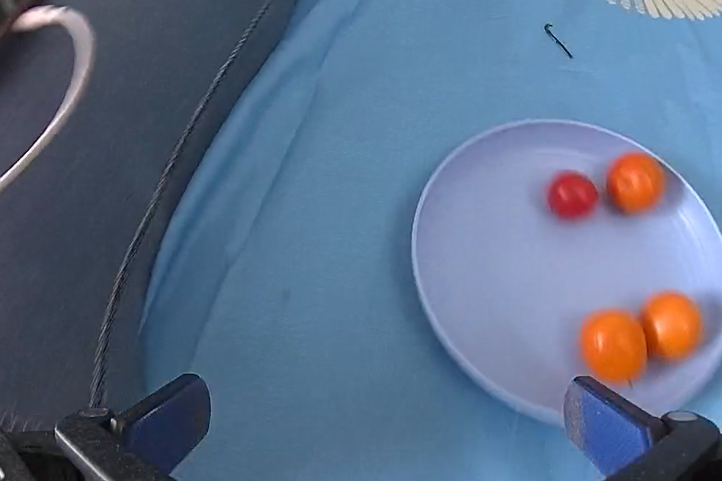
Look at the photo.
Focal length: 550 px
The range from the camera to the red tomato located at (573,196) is 31 cm.
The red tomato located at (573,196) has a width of 3 cm.
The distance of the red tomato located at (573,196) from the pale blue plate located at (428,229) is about 9 cm.
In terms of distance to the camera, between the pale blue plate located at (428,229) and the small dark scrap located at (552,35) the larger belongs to the small dark scrap.
